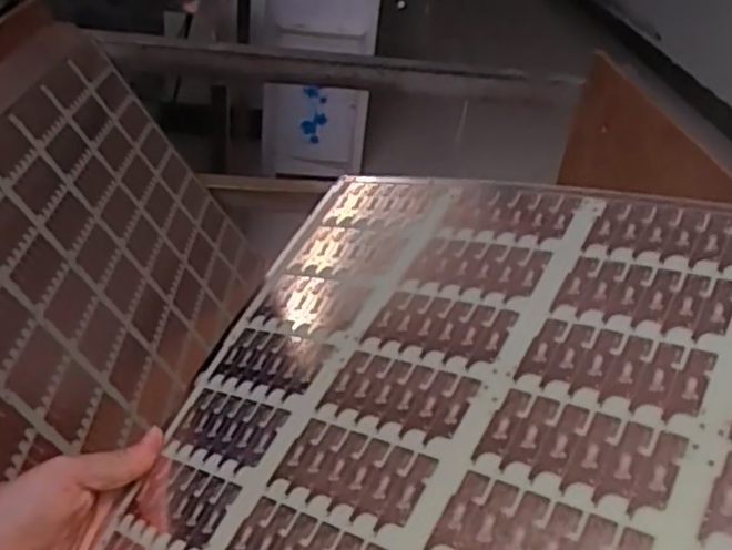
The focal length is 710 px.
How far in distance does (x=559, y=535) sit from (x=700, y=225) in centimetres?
17.8

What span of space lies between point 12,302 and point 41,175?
15.0 cm

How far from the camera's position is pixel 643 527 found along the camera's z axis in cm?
26.0

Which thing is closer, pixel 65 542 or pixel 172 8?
pixel 65 542

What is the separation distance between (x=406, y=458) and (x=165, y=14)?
0.927m

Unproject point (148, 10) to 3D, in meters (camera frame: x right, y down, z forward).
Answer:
(-0.326, -0.396, 1.064)

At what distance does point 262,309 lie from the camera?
17.20 inches

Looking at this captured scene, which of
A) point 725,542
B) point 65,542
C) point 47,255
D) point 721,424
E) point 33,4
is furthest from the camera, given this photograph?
point 33,4

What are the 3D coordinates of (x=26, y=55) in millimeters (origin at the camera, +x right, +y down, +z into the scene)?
(-362, -233, 757)

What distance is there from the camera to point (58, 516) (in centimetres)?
35.5

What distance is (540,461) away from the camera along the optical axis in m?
0.291

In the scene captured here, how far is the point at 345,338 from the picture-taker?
0.386 metres

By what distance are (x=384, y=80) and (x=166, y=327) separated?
42.5cm

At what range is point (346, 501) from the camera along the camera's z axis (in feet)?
1.019

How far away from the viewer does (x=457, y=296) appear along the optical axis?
1.242 feet

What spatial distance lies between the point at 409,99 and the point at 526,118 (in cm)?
17.5

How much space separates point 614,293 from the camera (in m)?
0.344

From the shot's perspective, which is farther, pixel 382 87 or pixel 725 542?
pixel 382 87

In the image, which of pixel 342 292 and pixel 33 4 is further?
pixel 33 4

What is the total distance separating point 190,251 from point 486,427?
0.667 meters

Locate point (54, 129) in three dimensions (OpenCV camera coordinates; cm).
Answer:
(-31.6, -14.8, 72.2)

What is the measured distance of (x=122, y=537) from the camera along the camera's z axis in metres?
0.366

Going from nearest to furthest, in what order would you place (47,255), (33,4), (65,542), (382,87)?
(65,542) < (47,255) < (33,4) < (382,87)
